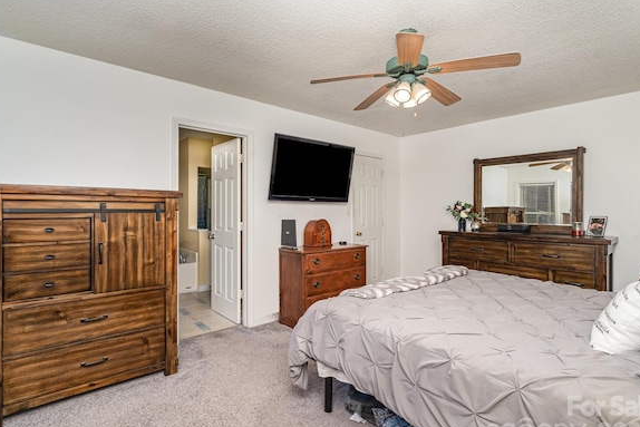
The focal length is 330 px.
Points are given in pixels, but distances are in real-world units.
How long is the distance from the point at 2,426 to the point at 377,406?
225cm

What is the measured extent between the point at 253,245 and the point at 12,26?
2.54 meters

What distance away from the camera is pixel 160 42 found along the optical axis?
2.49m

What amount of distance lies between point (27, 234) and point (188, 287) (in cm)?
329

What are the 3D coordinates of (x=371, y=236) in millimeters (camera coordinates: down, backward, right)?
(362, -5084, 793)

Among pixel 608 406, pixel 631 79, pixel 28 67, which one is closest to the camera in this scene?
pixel 608 406

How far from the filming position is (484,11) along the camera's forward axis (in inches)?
80.8

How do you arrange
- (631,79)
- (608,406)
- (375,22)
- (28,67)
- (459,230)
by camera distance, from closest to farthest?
(608,406)
(375,22)
(28,67)
(631,79)
(459,230)

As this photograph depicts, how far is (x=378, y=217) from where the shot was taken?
519 centimetres

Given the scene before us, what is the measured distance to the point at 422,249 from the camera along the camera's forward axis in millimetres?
5220

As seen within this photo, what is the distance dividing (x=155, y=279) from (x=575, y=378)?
2.58 m

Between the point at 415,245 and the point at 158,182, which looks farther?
the point at 415,245

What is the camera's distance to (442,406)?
140 centimetres

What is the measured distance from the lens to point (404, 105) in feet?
7.38

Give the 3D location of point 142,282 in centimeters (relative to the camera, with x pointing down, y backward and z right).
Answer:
(52, -251, -132)

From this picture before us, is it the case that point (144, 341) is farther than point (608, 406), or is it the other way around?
point (144, 341)

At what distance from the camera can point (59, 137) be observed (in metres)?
2.66

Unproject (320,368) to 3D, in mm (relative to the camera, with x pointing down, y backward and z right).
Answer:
(947, -2015, 4)

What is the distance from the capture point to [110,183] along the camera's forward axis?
2.85 metres

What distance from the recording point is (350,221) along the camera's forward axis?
4.80m

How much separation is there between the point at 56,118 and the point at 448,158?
14.9ft

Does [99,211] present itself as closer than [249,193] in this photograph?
Yes

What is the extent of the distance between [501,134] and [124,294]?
15.0 ft
